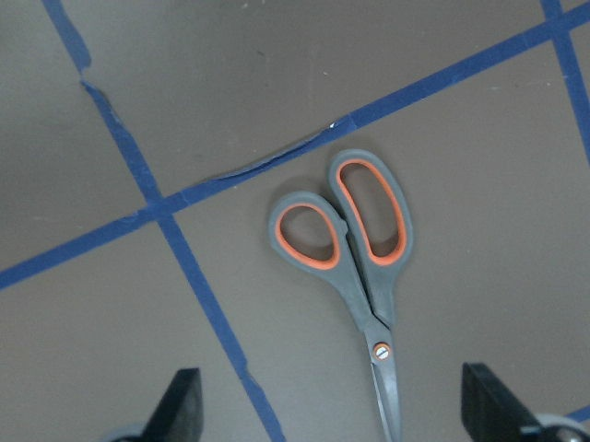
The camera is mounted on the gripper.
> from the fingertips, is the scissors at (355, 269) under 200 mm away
yes
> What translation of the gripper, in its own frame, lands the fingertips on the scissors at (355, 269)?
21 mm to the right, then 22 mm up, then 89 mm forward
